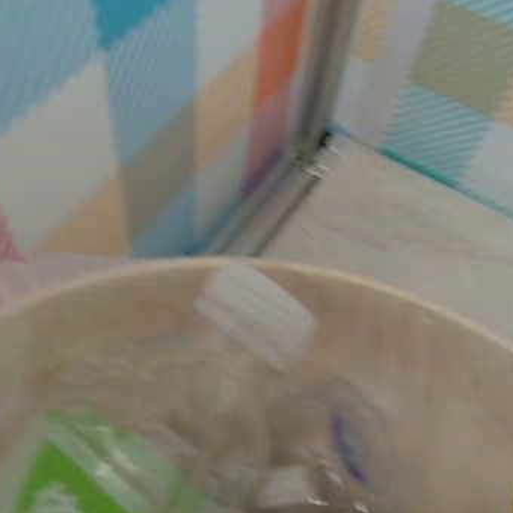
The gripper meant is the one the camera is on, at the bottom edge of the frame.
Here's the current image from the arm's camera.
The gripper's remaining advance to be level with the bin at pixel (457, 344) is 8 cm.
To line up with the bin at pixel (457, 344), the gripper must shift right.
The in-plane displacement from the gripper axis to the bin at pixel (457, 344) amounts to 7 cm to the right and 3 cm down.
